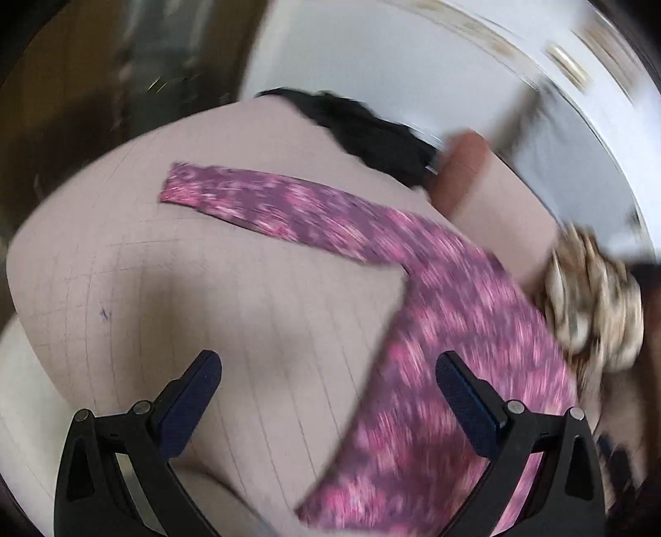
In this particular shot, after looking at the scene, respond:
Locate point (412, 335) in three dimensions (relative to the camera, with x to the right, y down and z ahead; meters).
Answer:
(0.093, 0.067, 0.266)

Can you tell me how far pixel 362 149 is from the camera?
45.8 cm

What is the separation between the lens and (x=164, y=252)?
22.2 cm

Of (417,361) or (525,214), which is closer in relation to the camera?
(417,361)

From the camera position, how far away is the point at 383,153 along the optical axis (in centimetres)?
44.9

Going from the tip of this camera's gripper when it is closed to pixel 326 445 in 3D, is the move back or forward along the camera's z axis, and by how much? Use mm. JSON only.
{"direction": "forward", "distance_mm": 35}

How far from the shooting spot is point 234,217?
0.257 meters

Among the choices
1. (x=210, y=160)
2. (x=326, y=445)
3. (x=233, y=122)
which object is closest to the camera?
(x=326, y=445)

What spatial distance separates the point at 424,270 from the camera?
346 millimetres

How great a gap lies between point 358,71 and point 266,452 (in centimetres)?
95.4

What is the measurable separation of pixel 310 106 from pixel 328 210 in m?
0.352

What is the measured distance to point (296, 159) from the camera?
360mm

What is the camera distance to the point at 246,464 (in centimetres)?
13.9

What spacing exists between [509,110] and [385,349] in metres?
0.832

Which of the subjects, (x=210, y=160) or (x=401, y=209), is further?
(x=401, y=209)

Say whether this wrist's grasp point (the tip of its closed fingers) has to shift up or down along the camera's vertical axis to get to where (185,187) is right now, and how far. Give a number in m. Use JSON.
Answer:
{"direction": "up", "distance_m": 0.140}

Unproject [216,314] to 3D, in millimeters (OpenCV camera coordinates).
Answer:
(-99, 34, 207)

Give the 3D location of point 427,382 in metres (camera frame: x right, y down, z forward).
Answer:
(0.106, 0.115, 0.239)

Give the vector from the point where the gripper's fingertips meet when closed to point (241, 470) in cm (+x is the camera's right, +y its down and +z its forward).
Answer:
(-6.3, 10.7, 0.5)

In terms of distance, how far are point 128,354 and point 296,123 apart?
0.470 m

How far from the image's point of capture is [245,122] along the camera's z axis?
0.372 m

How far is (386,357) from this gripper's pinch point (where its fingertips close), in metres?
0.128

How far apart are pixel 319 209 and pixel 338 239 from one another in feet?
0.164

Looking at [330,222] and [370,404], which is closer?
[370,404]

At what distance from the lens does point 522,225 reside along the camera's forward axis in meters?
0.501

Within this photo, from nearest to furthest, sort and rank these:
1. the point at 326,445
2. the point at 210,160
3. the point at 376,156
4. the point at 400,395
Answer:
the point at 326,445
the point at 400,395
the point at 210,160
the point at 376,156

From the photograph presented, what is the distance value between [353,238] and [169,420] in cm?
28.0
